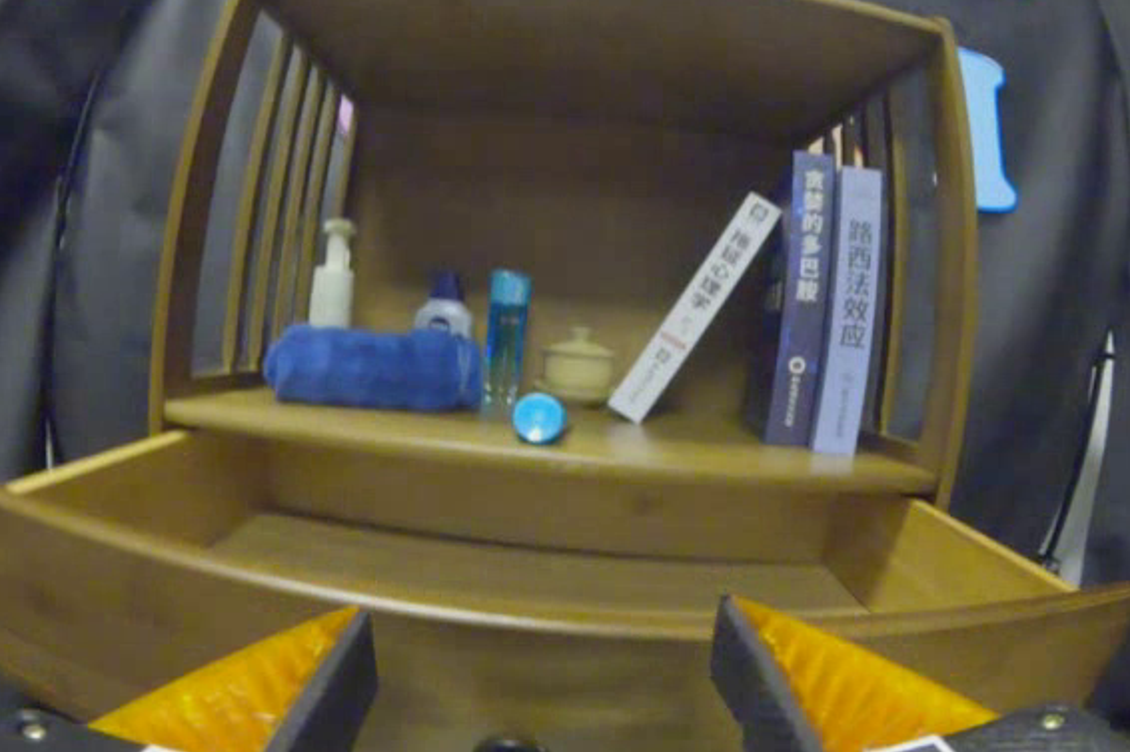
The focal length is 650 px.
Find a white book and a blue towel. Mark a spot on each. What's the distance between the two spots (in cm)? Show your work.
White book: pixel (859, 178), depth: about 44.4 cm
Blue towel: pixel (336, 368), depth: about 46.2 cm
Offset across the image: about 42.8 cm
Depth offset = 46.2 - 44.4 = 1.8 cm
Straight-line distance = sqrt(offset across the image^2 + depth offset^2) = sqrt(42.8^2 + 1.8^2) = 42.8 cm
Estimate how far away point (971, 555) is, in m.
0.290
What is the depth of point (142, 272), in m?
0.678
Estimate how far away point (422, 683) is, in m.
0.162
